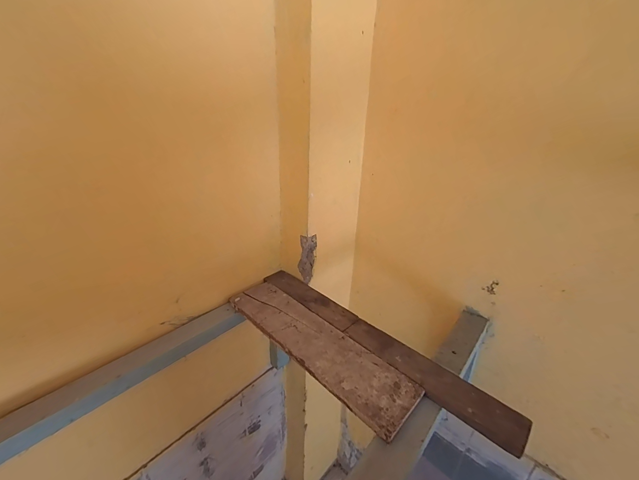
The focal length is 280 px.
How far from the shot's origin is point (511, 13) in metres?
0.48

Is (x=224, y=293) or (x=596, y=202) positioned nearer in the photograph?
(x=596, y=202)

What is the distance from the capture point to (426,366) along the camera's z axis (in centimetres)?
54.6

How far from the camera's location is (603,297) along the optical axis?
1.842ft

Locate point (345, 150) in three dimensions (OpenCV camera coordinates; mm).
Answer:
(73, -253, 786)

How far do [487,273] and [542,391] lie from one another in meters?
0.31

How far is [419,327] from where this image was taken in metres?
0.84

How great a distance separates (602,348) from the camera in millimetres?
582

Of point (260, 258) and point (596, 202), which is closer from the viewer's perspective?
point (596, 202)

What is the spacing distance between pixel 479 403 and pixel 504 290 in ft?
1.00

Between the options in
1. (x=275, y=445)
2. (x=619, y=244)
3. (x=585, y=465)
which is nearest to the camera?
(x=619, y=244)

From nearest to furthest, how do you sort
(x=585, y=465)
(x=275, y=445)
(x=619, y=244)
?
1. (x=619, y=244)
2. (x=585, y=465)
3. (x=275, y=445)

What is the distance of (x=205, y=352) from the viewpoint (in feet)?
2.62

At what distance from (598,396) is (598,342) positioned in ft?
0.42

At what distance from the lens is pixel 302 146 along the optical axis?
0.70 metres

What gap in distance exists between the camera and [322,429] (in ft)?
4.52

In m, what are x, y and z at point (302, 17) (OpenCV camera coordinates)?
(-0.036, -0.474, 0.588)

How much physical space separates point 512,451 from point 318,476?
1217 millimetres

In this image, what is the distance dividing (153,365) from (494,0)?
3.085 feet

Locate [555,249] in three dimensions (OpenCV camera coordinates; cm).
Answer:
(50.6, 2.1, 59.3)

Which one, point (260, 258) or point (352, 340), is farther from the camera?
point (260, 258)

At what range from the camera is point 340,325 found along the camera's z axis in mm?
645

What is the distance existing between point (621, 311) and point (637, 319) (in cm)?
2.4
